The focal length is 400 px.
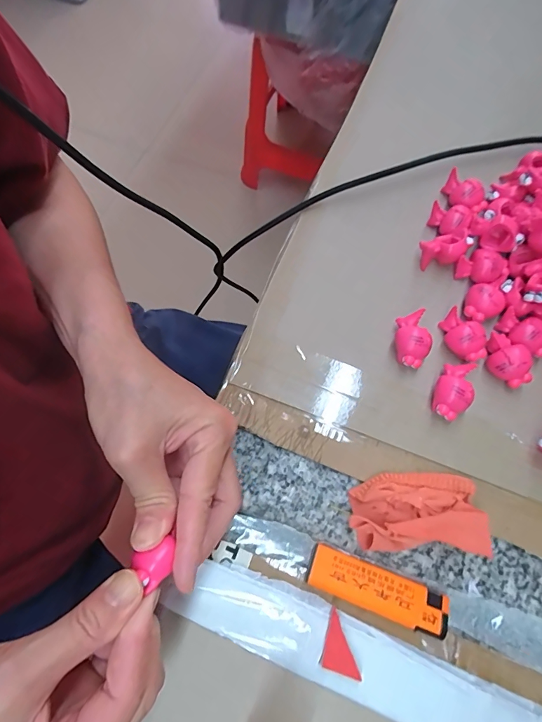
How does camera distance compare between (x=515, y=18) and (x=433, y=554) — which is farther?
(x=515, y=18)

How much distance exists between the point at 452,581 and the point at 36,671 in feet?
0.72

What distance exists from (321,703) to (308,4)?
924 millimetres

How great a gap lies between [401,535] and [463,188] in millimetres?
259

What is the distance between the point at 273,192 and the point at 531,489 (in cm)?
112.6

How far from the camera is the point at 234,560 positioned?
0.25 meters

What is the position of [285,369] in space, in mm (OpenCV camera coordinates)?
(10, 6, 282)

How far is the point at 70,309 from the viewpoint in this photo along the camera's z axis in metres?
0.24

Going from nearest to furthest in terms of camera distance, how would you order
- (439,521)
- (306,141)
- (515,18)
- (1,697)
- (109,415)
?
(1,697), (109,415), (439,521), (515,18), (306,141)

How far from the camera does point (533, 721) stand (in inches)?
8.46

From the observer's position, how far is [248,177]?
1241 millimetres

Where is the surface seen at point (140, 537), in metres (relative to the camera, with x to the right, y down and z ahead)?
(-0.062, 0.084, 0.191)

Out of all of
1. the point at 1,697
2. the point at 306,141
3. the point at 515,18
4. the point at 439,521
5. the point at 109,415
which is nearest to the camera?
the point at 1,697

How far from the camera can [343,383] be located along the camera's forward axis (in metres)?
0.28

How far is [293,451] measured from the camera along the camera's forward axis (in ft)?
0.88

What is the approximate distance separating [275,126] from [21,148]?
1.32 meters

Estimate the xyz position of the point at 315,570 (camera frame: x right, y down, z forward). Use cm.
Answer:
(2.6, 12.5, 24.0)

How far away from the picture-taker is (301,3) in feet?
2.29

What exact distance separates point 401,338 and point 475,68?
1.04 meters

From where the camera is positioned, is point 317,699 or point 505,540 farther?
point 505,540

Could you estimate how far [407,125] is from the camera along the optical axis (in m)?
1.34

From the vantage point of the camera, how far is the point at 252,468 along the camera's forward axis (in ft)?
0.88

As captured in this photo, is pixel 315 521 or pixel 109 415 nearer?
pixel 109 415
